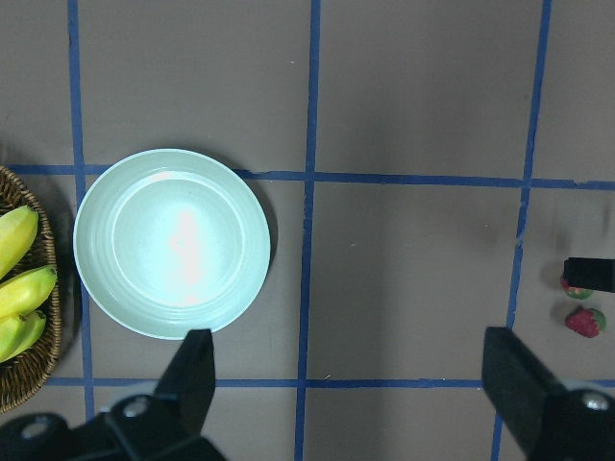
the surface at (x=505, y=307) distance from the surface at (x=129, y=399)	490 mm.
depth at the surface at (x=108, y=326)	487 mm.
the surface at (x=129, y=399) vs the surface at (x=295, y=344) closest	The surface at (x=129, y=399).
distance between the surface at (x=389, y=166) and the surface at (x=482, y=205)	112 mm.
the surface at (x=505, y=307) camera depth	513 mm.
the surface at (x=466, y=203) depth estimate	489 mm.
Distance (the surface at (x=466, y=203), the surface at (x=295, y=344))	245 mm.
